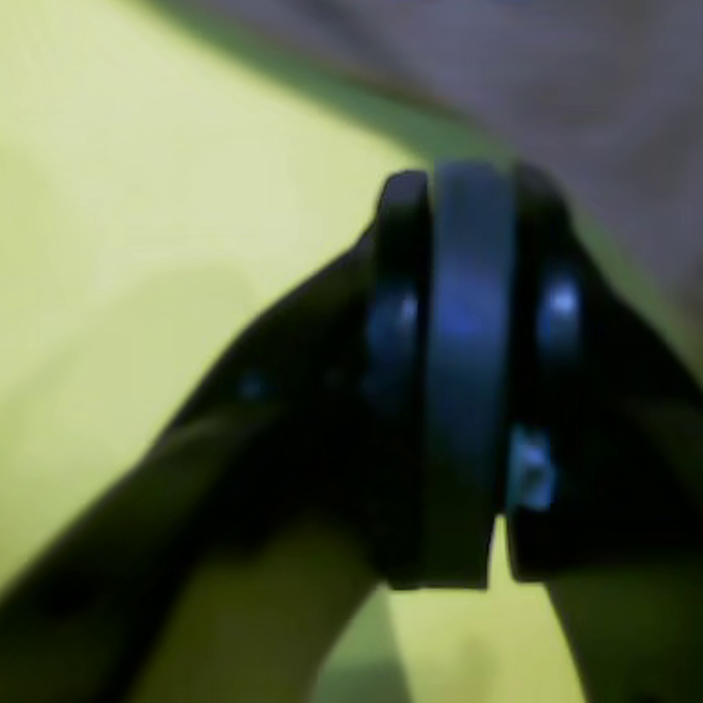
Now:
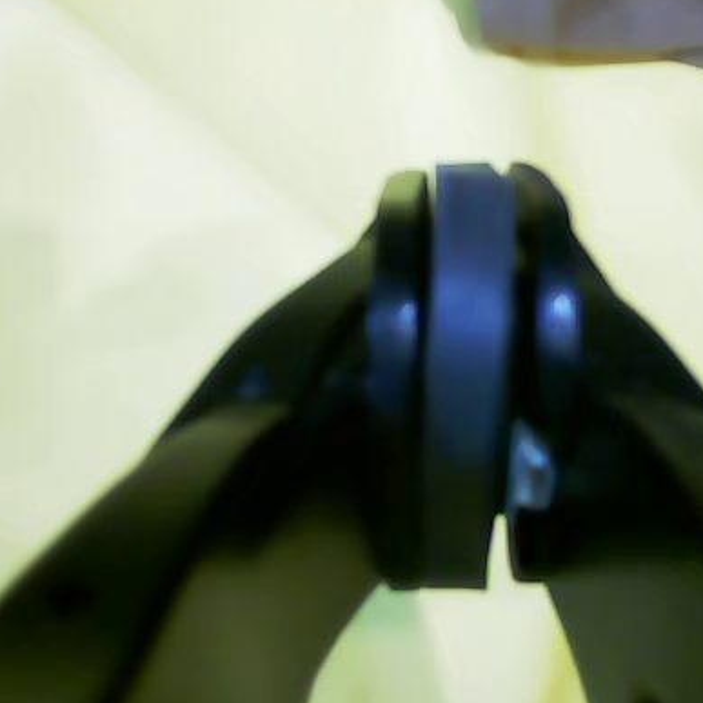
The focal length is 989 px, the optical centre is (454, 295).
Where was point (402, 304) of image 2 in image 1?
on the gripper
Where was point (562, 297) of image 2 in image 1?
on the gripper
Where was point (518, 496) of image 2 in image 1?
on the gripper
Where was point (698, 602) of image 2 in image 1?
on the gripper
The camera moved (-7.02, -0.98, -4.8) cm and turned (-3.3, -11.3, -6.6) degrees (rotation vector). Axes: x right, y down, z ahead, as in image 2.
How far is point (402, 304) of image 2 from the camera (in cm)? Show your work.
Same point in image 1: it moves with the camera, so can't triangulate
Estimated depth ~ 9.6 cm
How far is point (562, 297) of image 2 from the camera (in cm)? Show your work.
Same point in image 1: it moves with the camera, so can't triangulate
Estimated depth ~ 9.6 cm
